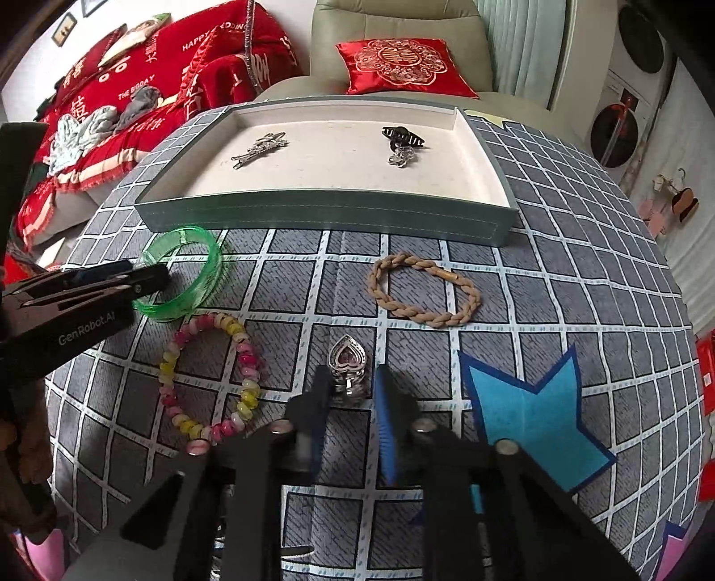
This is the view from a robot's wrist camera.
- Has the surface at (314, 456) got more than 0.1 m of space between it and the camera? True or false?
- false
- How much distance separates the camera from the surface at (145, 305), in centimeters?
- ~14.4 cm
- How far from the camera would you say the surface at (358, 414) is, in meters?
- ~0.122 m
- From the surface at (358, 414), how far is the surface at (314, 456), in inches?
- ~2.1 in
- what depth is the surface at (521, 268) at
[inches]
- ~6.4 in
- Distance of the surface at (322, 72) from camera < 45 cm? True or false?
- false
